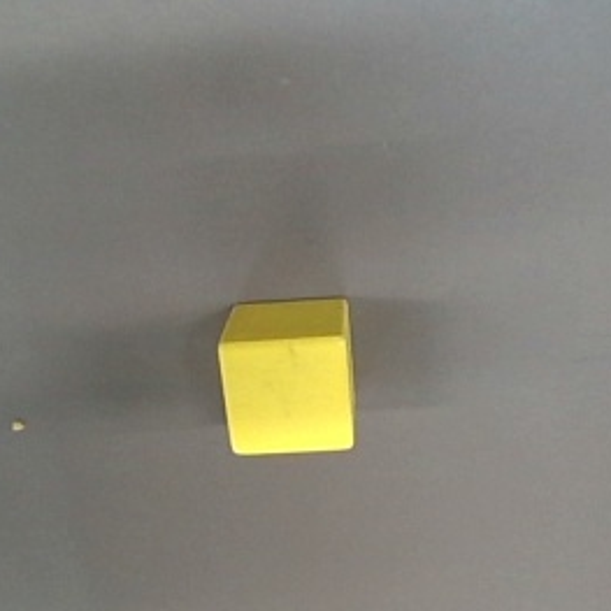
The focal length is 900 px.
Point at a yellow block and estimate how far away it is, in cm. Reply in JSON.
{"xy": [284, 347], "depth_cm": 33.8}
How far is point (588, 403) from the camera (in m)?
0.403
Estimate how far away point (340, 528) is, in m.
0.430
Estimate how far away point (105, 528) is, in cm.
43.2
